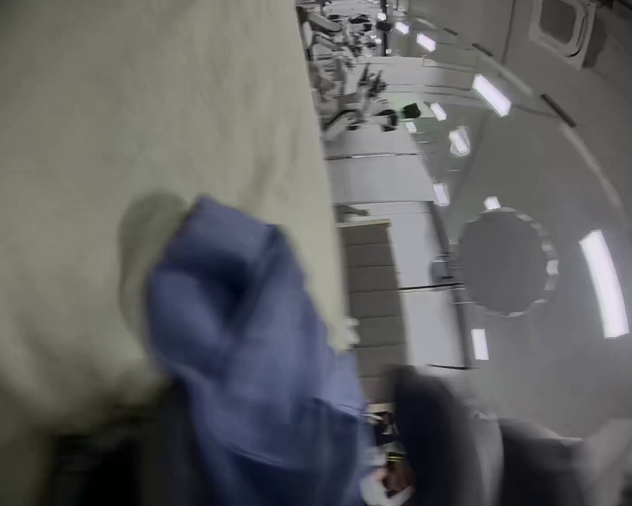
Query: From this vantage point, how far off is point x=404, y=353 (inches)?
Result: 45.7
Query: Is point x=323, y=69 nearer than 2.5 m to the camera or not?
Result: Yep.
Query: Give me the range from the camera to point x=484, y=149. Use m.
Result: 5.855
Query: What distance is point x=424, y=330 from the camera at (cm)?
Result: 624.9
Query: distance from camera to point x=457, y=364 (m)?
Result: 5.564
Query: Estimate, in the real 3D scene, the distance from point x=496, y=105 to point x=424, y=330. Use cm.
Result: 595.8
